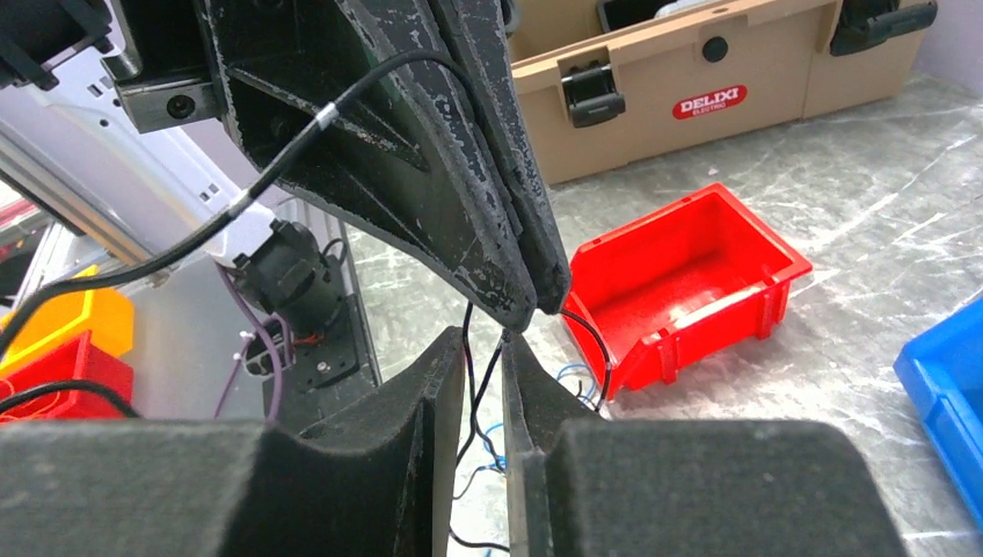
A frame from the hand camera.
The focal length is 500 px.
Prompt: Looking at a transparency of this image from the side where it reads correctly, is the blue bin near <940, 360> to the left or right?
Response: right

Prompt: Where would the blue bin near <940, 360> land, bottom or top, once the image is given a quarter-turn counterclockwise?
Response: top

